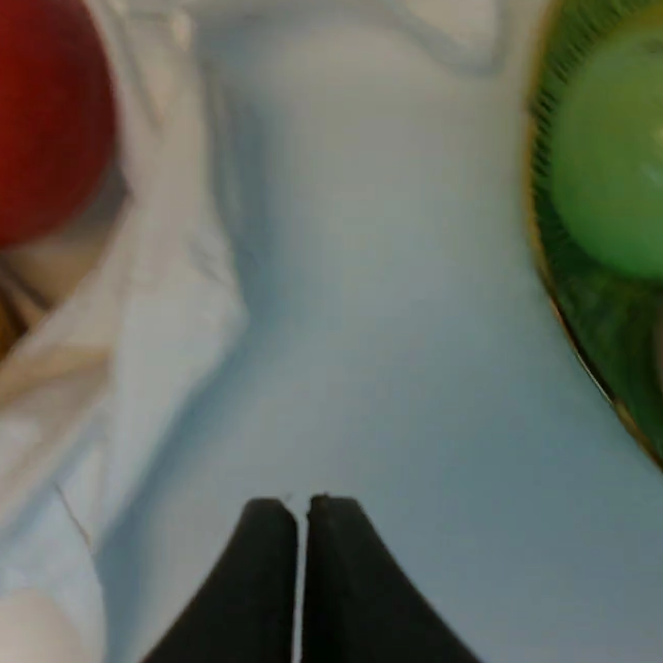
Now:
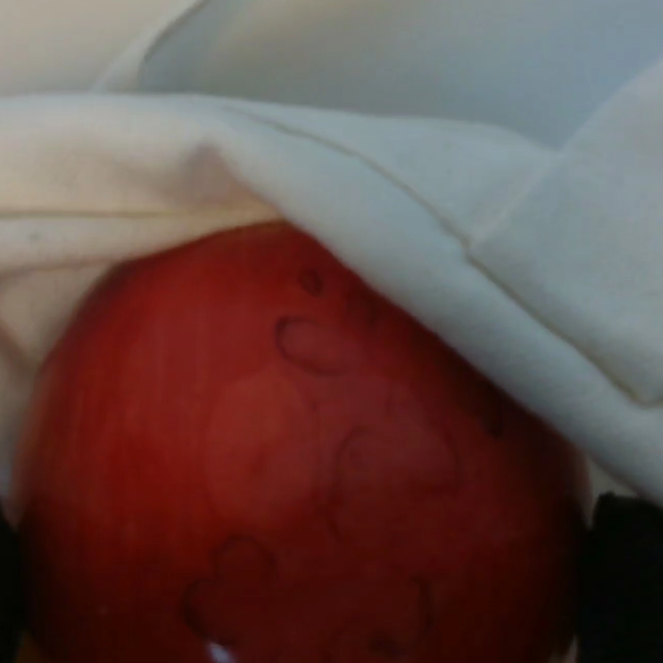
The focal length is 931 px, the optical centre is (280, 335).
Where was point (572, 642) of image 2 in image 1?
moved
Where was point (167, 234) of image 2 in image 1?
out of view
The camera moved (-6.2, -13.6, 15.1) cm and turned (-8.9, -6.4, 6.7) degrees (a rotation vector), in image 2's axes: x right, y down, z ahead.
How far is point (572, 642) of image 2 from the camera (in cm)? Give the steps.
Same point in image 1: it moved, so can't triangulate
Estimated depth ~ 11.8 cm
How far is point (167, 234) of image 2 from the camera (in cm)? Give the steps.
Same point in image 1: out of view, so can't triangulate
Estimated depth ~ 11.3 cm
